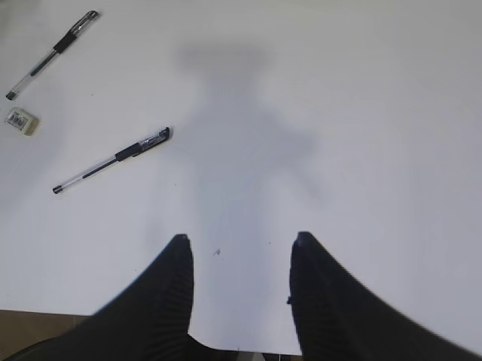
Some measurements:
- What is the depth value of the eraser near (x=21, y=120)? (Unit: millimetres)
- Close to 441 mm.
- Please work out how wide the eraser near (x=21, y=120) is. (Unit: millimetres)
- That'd be about 24 mm.
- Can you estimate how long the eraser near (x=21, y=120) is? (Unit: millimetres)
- Approximately 35 mm.
